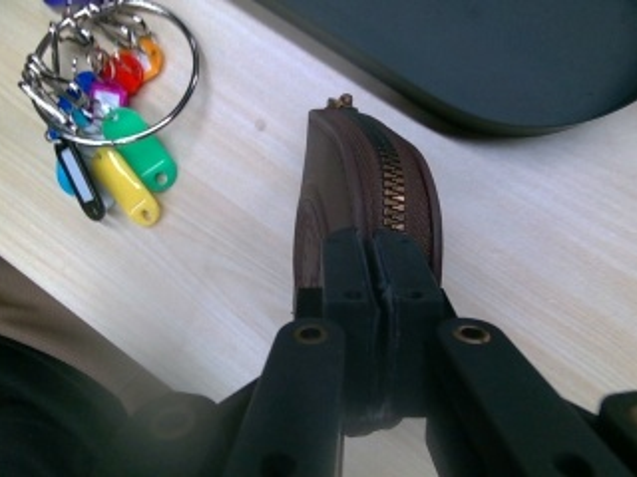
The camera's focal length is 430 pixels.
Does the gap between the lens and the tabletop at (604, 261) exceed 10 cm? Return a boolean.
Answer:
True
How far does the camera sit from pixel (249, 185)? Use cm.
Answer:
23.2 cm.
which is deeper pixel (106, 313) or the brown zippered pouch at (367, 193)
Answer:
Pixel (106, 313).
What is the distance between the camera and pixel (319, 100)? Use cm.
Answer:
22.3 cm.
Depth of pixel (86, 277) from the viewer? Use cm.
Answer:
25.2 cm.
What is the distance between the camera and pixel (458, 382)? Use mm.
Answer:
63 mm.
